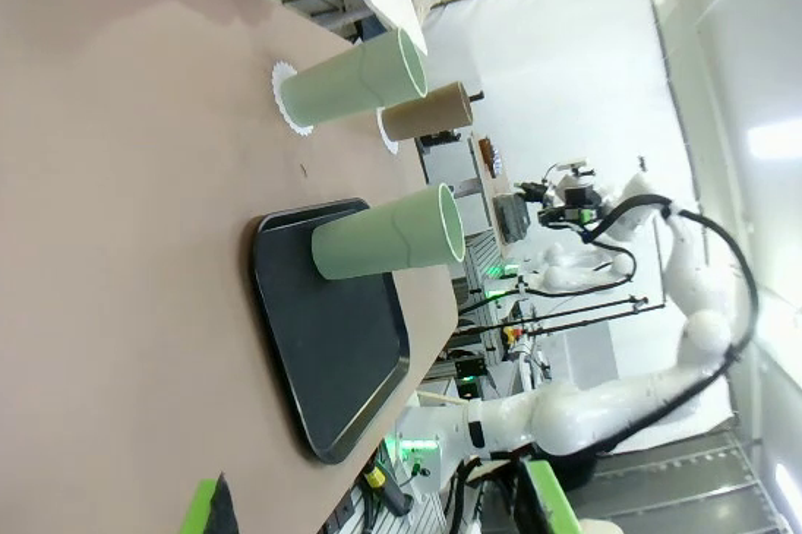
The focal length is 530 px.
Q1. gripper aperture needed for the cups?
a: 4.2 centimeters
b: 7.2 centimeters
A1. b

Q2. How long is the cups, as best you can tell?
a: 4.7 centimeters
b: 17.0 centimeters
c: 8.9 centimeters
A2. b

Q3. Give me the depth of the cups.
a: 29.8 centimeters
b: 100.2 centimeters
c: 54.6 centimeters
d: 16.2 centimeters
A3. c

